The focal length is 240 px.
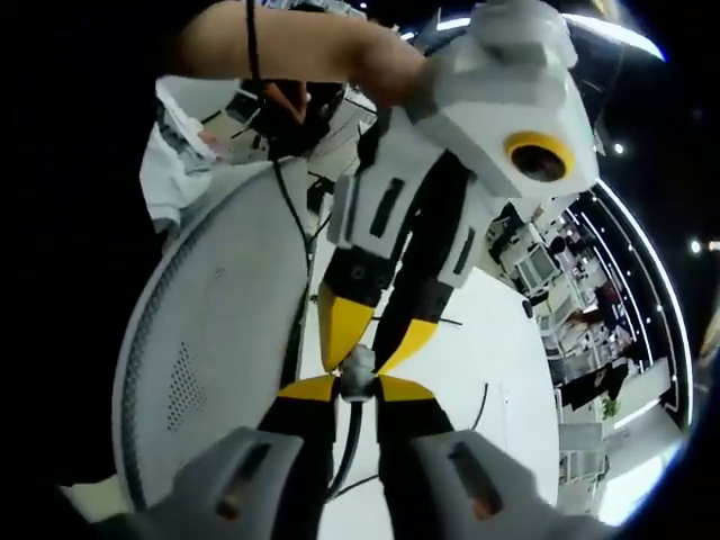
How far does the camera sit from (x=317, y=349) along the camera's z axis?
0.348m

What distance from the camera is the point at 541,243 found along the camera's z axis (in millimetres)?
2357

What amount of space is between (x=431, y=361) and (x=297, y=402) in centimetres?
43.6

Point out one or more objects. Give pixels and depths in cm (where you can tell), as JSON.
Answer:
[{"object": "gland", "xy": [358, 369], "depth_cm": 11.2}, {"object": "black cable", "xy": [350, 444]}]

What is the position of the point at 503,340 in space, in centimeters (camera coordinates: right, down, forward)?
(49.3, 23.1, 67.6)

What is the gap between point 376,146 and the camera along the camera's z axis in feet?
0.267

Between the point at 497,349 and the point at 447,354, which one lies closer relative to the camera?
the point at 447,354

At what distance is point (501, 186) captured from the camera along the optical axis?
3.66 inches

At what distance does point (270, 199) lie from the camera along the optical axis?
0.203m

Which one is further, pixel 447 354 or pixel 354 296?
pixel 447 354

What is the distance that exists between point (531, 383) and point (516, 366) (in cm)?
14.5

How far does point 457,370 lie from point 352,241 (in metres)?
0.516

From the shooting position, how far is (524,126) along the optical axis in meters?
0.049

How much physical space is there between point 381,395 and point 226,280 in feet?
0.429

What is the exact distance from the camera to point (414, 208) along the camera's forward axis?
0.099 m

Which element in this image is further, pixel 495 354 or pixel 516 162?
pixel 495 354

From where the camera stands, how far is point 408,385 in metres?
0.098

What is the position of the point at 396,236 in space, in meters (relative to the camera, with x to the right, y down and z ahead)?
(0.015, -0.014, 0.094)
